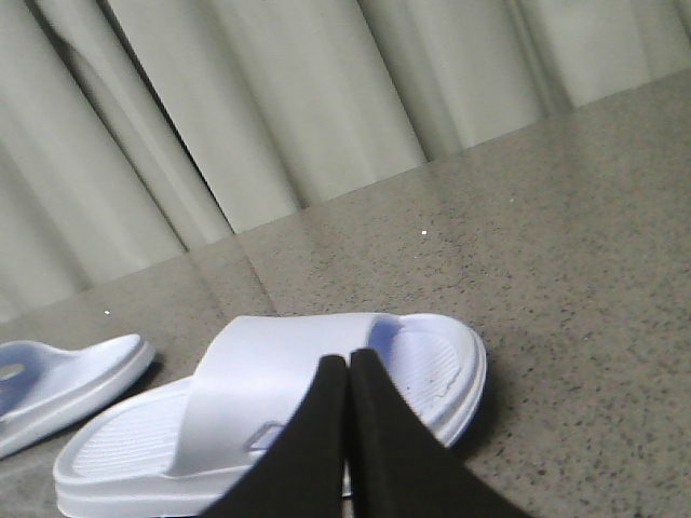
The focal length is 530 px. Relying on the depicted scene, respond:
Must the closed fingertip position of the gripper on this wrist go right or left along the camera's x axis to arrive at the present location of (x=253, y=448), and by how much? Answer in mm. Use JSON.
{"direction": "left", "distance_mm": 41}

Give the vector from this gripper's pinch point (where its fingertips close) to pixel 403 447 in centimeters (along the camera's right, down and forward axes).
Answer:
(0.7, -0.3, -4.1)

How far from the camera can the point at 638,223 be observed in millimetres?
314

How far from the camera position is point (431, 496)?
64 millimetres

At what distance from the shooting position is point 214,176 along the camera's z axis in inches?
25.98

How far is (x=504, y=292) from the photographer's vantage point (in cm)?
30.6

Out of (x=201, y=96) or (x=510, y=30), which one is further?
(x=201, y=96)

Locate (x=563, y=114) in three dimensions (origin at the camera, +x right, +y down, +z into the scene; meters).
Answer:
(0.227, -0.141, 0.565)

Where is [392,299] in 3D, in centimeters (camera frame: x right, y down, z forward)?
(2.9, 3.5, 35.6)

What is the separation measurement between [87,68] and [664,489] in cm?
68.5

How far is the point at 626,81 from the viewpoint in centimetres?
55.1

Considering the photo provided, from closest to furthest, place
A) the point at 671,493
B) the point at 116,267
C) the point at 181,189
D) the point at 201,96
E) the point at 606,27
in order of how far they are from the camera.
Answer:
the point at 671,493
the point at 606,27
the point at 201,96
the point at 181,189
the point at 116,267

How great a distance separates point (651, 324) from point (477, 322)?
0.085m

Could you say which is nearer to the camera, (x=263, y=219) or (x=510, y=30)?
(x=510, y=30)

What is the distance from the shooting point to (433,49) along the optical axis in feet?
1.879

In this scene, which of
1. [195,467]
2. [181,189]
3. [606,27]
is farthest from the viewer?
[181,189]

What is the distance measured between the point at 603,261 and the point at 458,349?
0.115 metres

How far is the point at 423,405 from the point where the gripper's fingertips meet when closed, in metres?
0.114

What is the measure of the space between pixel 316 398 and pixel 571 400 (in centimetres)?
16.0

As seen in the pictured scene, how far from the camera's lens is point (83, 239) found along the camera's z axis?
2.395 ft

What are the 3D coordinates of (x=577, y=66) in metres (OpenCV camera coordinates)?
(0.237, -0.189, 0.556)

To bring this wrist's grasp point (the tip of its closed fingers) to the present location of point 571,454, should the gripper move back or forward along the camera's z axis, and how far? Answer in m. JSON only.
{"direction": "forward", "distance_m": 0.076}

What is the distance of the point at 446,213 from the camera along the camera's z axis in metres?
0.454

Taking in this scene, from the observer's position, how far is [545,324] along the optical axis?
0.266 m

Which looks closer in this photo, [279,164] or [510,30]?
[510,30]

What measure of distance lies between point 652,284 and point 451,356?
0.109 m

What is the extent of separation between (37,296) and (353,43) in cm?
58.0
